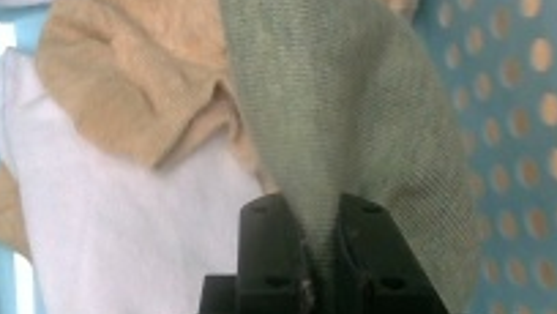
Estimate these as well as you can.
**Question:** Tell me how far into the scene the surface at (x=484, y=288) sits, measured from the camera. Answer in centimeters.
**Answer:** 20.8 cm

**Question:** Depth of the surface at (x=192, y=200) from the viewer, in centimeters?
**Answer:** 19.5 cm

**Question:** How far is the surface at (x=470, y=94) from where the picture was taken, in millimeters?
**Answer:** 205 mm

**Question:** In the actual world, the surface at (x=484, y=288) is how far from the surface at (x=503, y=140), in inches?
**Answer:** 2.2 in

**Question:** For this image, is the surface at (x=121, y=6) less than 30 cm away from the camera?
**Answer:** yes

